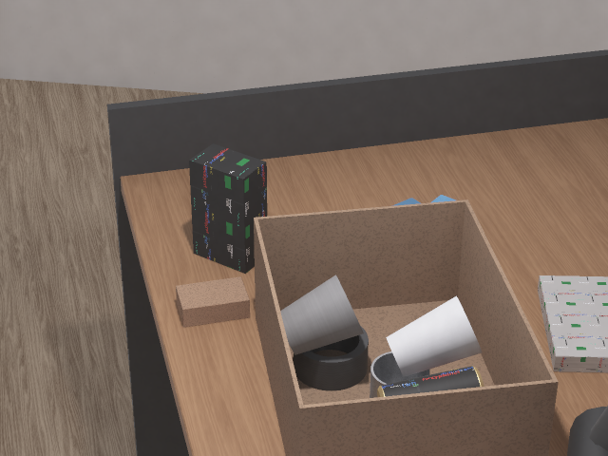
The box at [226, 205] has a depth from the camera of 2.0m.
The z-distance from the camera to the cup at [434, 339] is 1.7m.
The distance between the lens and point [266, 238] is 1.9m.
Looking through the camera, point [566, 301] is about 1.9m away.
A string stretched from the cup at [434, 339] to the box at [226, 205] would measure 0.5m.
